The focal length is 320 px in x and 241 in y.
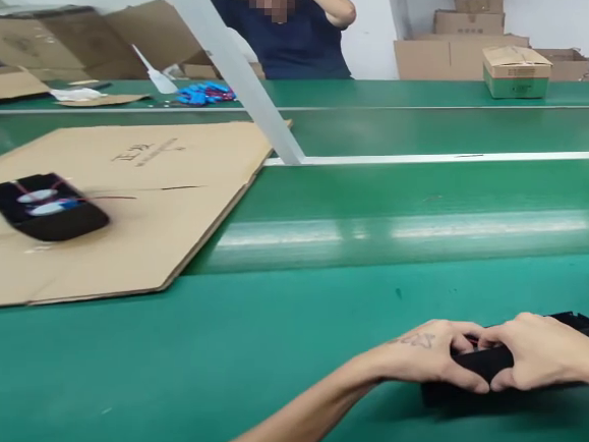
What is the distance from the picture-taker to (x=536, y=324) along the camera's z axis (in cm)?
28.2

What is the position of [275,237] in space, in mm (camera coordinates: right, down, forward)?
(-33, 42, 768)

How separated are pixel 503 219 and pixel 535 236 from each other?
8.5 cm

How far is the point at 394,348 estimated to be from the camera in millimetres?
348

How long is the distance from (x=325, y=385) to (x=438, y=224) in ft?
1.318

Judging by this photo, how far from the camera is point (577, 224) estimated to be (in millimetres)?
484

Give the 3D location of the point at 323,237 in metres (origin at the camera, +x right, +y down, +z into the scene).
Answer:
(0.047, 0.045, 0.721)

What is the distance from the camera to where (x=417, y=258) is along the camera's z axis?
0.584 metres

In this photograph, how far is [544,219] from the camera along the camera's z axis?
1.727ft

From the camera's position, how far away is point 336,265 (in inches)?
25.46

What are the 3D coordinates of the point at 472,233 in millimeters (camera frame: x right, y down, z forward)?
(300, 42, 574)

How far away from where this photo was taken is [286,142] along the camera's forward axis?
35.27 inches

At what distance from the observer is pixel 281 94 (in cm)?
175.4

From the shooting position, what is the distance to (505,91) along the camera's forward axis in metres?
0.975
